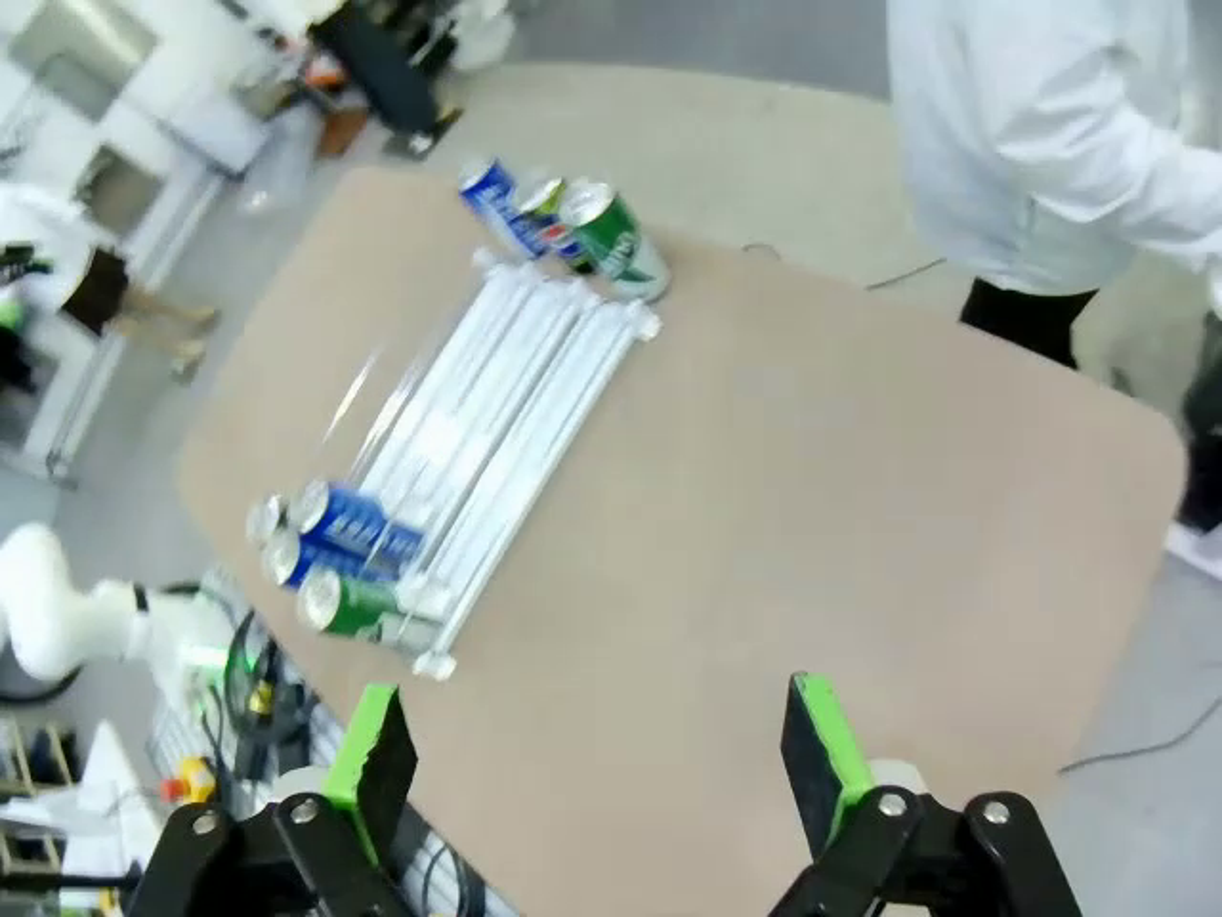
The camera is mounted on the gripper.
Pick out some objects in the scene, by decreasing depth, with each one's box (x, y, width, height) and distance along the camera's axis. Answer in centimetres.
blue soda can: [460, 159, 88, 101]; 63.9 cm
blue soda can: [288, 480, 136, 93]; 56.4 cm
blue soda can: [262, 531, 135, 59]; 55.6 cm
green soda can: [559, 180, 111, 122]; 53.5 cm
green soda can: [298, 567, 105, 75]; 51.5 cm

